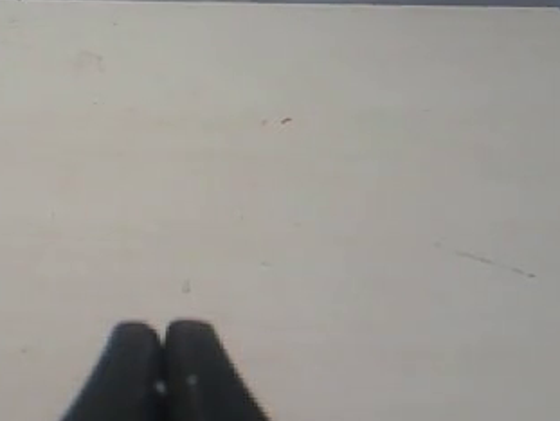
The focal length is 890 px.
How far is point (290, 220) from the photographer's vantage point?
17.99 inches

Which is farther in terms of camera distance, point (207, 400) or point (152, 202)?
point (152, 202)

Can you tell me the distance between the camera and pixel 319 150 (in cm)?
51.4

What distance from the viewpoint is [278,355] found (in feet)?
1.25

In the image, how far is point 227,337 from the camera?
385 millimetres

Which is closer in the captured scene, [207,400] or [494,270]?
[207,400]

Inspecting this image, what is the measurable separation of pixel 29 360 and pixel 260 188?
0.544ft

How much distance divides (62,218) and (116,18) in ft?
0.78

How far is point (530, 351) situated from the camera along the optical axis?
0.41 m

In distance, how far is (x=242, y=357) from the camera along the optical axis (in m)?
0.38

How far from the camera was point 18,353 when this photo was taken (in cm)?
36.2

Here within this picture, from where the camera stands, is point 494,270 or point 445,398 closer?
point 445,398

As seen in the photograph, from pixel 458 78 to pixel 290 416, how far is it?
32.1 centimetres

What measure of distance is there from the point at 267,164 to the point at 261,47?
14.5 centimetres

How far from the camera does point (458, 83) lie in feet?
1.96

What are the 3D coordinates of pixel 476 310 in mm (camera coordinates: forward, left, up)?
(421, -88, -45)

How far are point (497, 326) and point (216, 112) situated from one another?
8.28 inches

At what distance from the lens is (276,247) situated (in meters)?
0.44

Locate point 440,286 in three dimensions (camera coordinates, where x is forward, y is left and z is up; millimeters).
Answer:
(431, -74, -35)

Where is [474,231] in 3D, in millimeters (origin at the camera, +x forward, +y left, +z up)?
(469, -97, -10)

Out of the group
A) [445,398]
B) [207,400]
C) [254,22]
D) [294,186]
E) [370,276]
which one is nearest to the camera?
[207,400]

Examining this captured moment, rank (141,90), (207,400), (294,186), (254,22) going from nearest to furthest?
(207,400) < (294,186) < (141,90) < (254,22)

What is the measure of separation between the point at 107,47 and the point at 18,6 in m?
0.09
